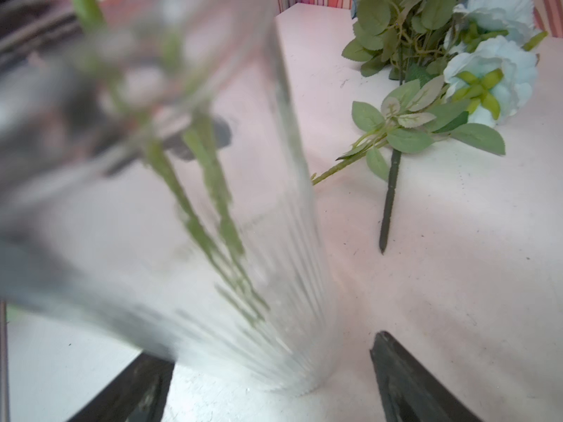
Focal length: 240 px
Could you estimate how far the surface at 409,69 is from the camera in metres? No need to be exact.
0.28
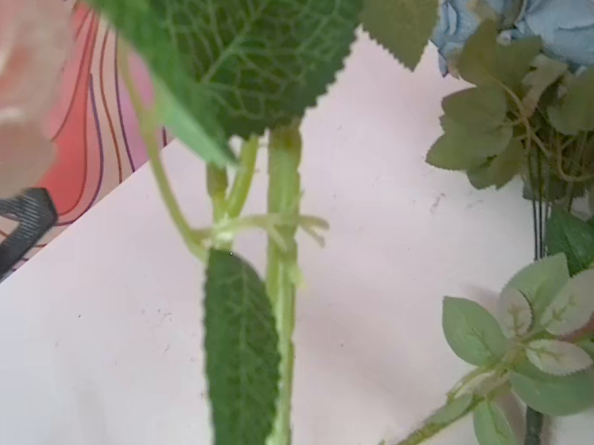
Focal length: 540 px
Could you estimate how far the surface at 570,379 is from the camera in metres? No need to be exact.
0.28
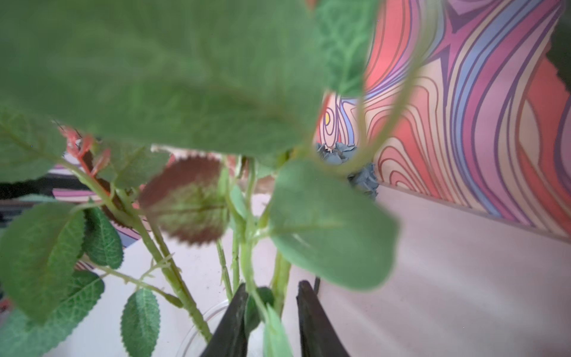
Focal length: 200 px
Could you estimate how far the surface at 333,108 is from the camera in metres? No need to be exact.
0.56
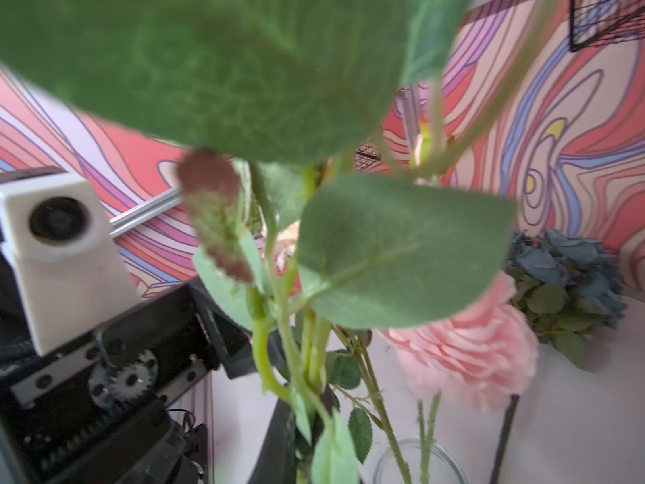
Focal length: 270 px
Could you estimate how far the surface at 542,53 is from the camera in metres? No need to be exact.
0.45
